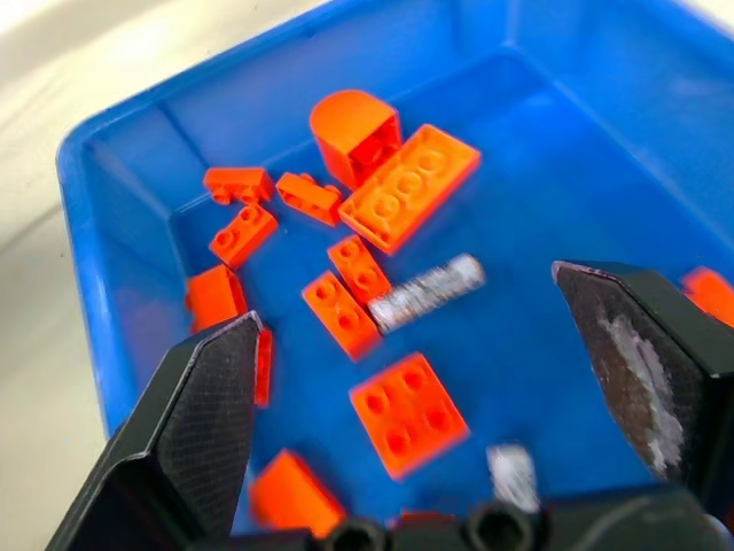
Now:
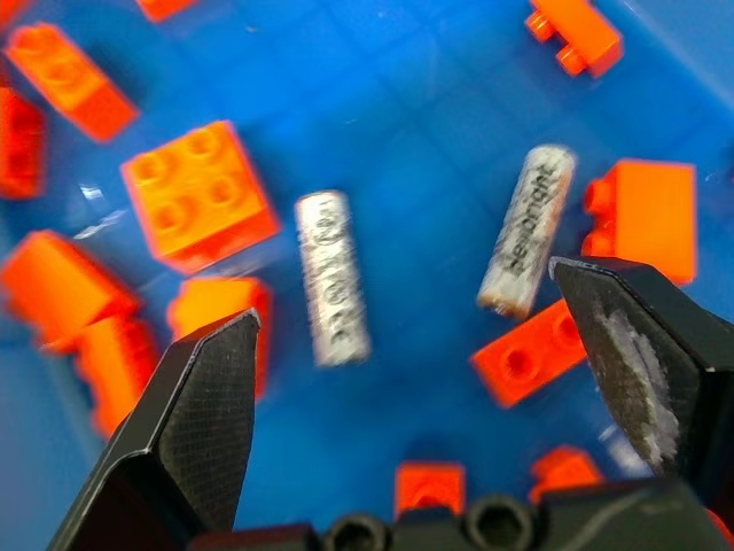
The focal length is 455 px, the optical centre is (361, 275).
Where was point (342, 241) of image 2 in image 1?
hidden
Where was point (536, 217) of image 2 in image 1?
hidden
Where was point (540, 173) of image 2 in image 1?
hidden
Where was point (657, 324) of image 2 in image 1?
on the gripper
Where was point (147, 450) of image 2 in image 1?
on the gripper
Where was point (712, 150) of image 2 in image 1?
out of view
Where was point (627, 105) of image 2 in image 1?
hidden
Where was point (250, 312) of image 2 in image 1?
on the gripper
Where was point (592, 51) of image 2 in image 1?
hidden
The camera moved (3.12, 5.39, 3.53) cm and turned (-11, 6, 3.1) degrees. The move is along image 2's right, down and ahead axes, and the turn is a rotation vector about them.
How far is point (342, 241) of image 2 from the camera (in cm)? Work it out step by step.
Same point in image 1: hidden, so can't triangulate
Estimated depth ≈ 12.0 cm
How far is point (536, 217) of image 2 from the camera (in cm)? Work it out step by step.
Same point in image 1: hidden, so can't triangulate
Estimated depth ≈ 12.2 cm
